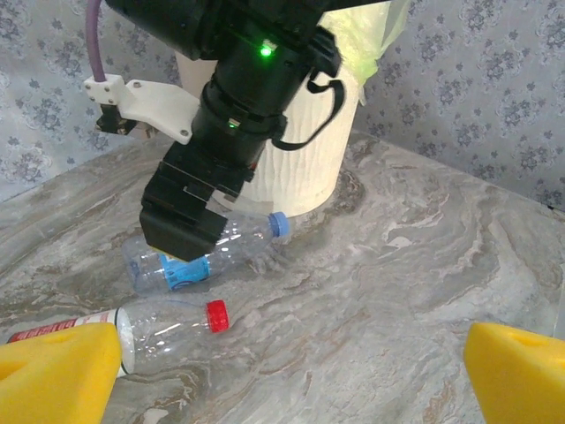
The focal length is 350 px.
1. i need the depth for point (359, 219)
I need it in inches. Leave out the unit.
20.5
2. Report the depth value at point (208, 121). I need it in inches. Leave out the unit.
9.4
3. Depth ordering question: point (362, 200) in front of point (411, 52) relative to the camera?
yep
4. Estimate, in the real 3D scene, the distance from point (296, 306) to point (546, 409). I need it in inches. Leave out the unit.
13.9
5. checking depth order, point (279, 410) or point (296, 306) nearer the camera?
point (279, 410)
